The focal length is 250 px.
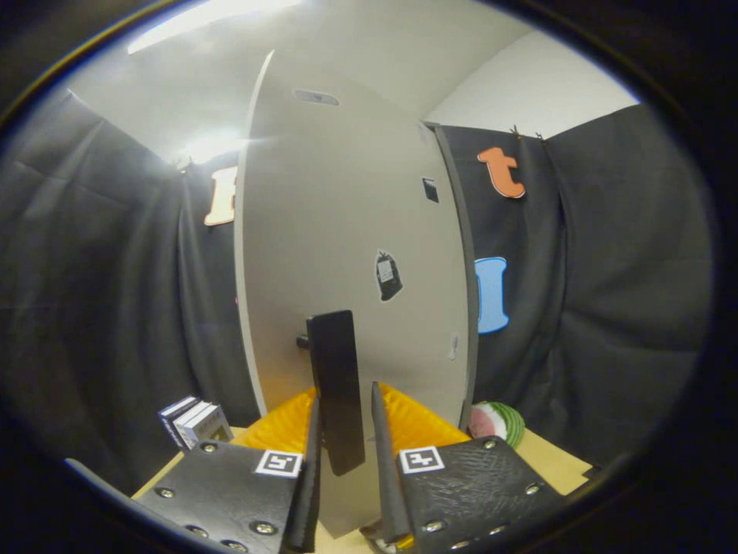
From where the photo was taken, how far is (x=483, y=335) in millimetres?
804

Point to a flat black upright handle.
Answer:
(334, 362)

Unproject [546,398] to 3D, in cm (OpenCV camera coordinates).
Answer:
(82.4, 61.3, 79.3)

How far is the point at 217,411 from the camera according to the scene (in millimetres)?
490

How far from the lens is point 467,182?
0.819 meters

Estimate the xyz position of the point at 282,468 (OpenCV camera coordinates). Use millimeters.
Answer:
(-26, 70, 53)

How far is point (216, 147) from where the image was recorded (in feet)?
2.926

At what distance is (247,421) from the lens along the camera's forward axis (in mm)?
714

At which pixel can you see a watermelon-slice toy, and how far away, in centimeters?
(497,422), 48.0 centimeters

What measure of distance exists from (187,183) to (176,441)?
1137 millimetres

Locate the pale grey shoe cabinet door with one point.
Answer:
(347, 230)

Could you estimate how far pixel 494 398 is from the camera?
2.613 feet

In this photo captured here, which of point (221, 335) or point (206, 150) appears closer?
point (221, 335)

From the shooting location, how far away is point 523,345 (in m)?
0.797

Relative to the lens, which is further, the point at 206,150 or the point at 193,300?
the point at 206,150

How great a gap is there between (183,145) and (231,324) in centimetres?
109.3

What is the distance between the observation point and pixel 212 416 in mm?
457

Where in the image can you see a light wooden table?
(550, 457)

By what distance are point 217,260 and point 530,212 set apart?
119.8 centimetres

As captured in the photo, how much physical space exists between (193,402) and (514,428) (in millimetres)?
848
